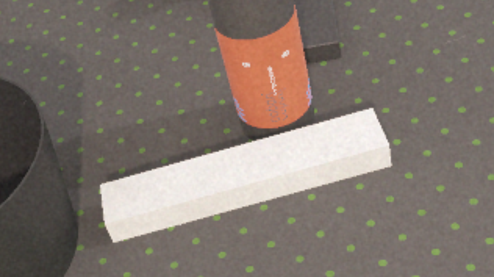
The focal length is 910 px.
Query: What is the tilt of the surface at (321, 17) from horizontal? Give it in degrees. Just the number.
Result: 0
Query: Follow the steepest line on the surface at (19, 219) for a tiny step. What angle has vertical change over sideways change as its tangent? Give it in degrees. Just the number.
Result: 85
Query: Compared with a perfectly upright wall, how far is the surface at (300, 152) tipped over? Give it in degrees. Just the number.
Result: 90
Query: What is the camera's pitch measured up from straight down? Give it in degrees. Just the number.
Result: 46
